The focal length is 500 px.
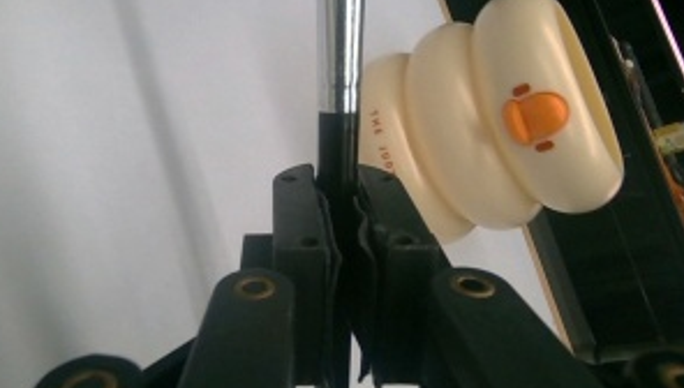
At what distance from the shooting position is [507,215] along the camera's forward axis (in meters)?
0.231

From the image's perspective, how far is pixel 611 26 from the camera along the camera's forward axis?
161.5 centimetres

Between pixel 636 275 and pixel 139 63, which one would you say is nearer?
pixel 139 63

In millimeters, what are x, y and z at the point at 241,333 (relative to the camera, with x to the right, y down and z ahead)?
(-12, 17, 60)

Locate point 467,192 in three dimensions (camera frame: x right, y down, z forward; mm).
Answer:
(53, -1, 221)

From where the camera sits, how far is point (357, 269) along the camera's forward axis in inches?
3.35

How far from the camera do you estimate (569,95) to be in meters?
0.192

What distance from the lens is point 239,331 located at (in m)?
0.061

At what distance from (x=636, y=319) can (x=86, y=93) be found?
74.53 inches

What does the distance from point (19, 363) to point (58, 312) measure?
0.014 meters

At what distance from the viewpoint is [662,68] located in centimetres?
152.8

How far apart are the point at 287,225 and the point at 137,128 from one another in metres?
0.086

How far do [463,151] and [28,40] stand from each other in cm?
15.9

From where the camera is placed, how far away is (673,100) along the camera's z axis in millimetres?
1523

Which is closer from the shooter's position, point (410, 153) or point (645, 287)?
point (410, 153)

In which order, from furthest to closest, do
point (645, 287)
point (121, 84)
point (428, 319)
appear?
point (645, 287) > point (121, 84) > point (428, 319)

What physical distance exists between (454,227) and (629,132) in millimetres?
994

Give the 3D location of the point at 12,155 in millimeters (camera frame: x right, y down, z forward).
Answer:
(-80, -9, 114)

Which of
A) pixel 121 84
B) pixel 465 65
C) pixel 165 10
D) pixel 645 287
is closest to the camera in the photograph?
pixel 121 84

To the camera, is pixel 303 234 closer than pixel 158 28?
Yes

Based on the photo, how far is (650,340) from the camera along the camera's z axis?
1685 mm

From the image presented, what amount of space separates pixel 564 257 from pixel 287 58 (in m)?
1.746

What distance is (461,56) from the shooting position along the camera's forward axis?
215 millimetres
